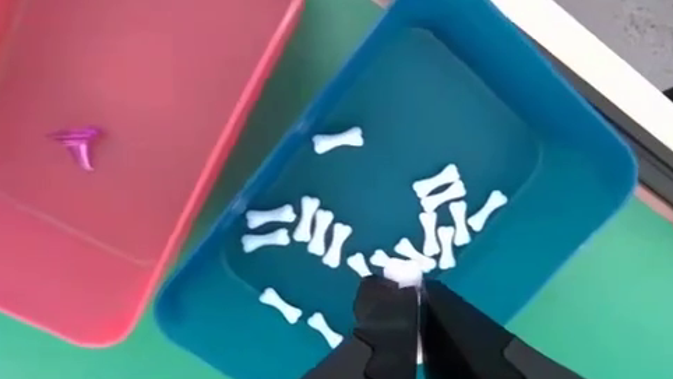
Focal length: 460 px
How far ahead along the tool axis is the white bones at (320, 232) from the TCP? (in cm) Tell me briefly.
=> Approximately 12.0 cm.
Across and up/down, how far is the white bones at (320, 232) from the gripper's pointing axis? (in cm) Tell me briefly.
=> It's 3.8 cm left and 3.2 cm down.
